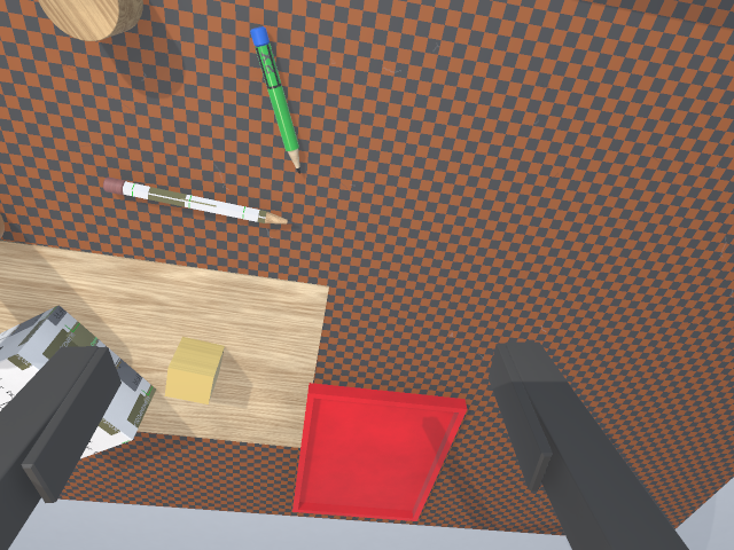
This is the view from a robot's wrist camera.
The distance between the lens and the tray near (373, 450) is 506 mm.
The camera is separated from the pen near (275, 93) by 281 mm.
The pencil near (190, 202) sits 323 mm from the camera.
